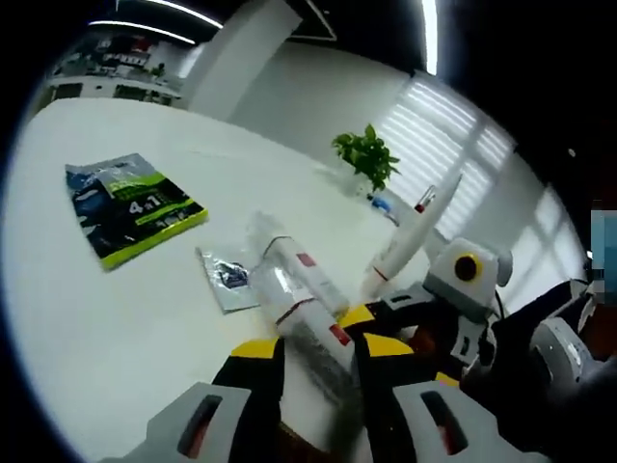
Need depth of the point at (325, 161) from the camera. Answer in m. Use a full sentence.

The distance between the lens and the point at (325, 161) is 2.59 m.

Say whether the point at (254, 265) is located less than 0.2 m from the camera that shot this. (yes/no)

yes

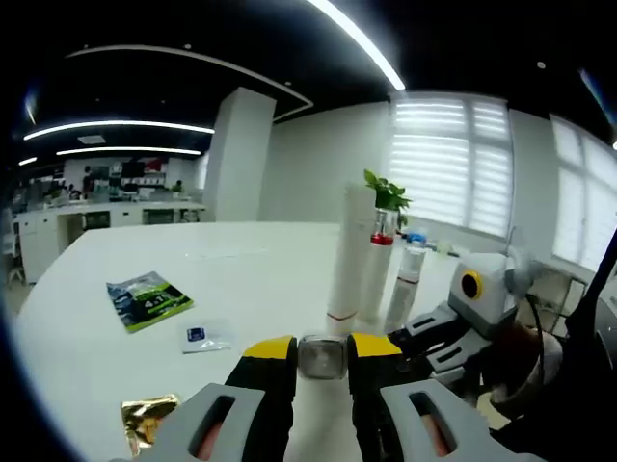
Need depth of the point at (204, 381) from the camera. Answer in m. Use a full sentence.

The distance between the lens and the point at (204, 381) is 0.14 m.

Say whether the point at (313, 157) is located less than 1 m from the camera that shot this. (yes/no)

no

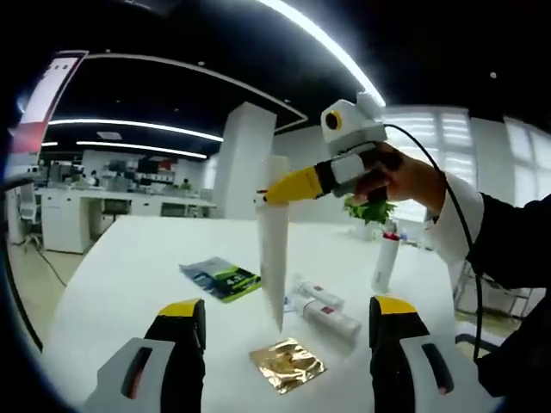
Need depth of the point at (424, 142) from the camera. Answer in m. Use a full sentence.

The distance between the lens and the point at (424, 142) is 1.86 m.

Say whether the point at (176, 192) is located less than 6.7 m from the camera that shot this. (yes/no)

yes

